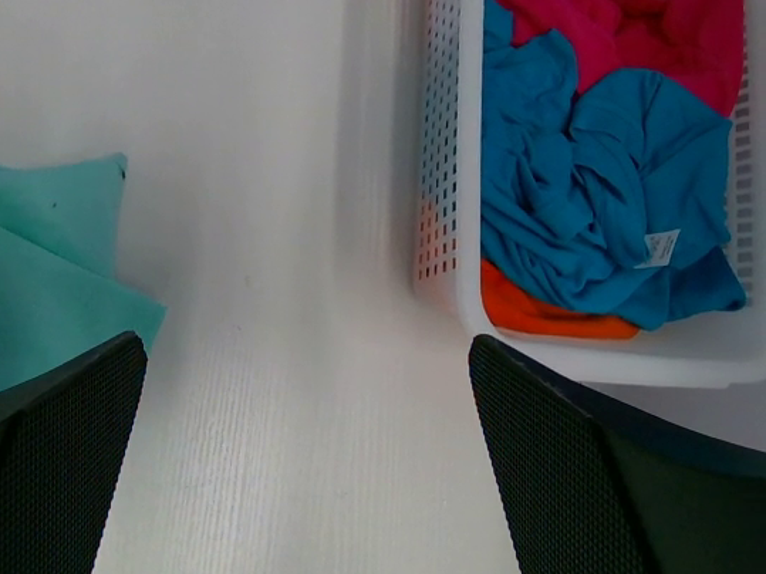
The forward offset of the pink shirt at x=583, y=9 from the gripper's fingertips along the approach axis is 0.313 meters.
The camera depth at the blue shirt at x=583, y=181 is 0.343 meters.
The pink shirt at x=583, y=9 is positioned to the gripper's right.
